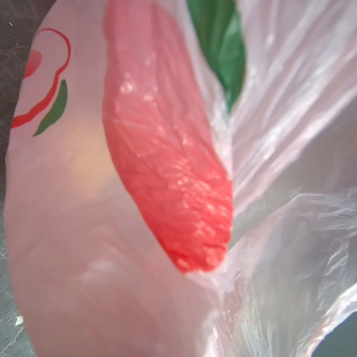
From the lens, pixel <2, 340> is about 17cm away.
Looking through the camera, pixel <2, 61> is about 16cm away.
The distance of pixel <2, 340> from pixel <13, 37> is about 27cm.
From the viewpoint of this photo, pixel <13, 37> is 17cm away.
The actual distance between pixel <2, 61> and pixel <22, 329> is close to 24cm.
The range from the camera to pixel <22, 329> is 18cm.
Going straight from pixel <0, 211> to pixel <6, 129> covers 7cm.
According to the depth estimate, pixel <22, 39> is 17cm from the camera.
